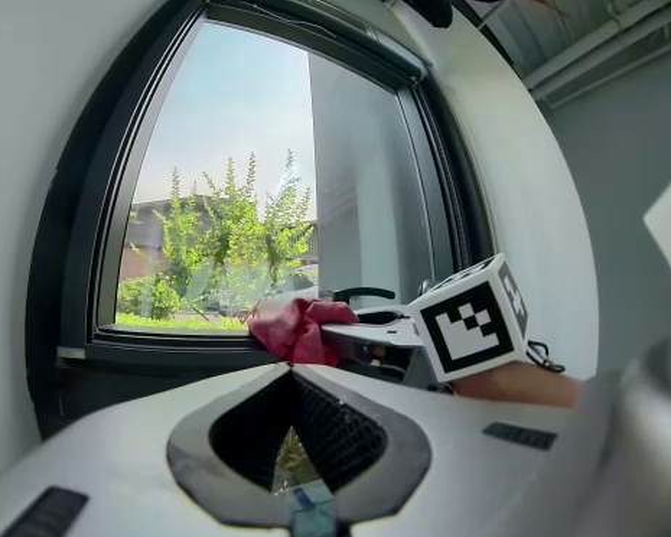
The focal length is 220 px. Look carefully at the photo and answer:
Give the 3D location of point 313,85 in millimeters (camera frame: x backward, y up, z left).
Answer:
(-472, 488, 35)

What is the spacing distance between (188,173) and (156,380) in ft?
1.00

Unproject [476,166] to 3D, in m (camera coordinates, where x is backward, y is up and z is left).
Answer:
(-0.528, 0.264, -0.394)

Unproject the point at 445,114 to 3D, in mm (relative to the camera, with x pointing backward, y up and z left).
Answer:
(-559, 450, -352)

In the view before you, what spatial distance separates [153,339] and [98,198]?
16.2 centimetres

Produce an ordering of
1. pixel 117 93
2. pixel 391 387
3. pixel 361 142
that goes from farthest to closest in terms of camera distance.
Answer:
1. pixel 361 142
2. pixel 117 93
3. pixel 391 387

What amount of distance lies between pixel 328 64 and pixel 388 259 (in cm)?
62.9

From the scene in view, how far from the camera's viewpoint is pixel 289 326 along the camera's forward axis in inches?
8.87

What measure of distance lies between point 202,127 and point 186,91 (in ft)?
0.33

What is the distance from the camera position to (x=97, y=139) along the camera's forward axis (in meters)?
0.13

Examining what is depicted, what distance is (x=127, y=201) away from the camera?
0.20m

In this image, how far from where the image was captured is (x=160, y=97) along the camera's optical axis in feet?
0.73

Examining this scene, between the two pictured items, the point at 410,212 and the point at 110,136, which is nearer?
the point at 110,136

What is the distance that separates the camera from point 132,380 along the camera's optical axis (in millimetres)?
144

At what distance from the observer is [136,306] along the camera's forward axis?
0.21 m

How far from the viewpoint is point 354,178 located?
514mm

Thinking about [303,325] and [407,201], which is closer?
[303,325]

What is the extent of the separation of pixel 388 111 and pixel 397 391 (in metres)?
0.83

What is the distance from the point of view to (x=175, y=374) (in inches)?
6.71

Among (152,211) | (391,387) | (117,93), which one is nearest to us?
(391,387)

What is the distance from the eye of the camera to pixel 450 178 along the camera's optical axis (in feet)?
1.73

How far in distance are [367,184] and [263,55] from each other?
0.44 meters

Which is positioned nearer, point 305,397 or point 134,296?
point 305,397
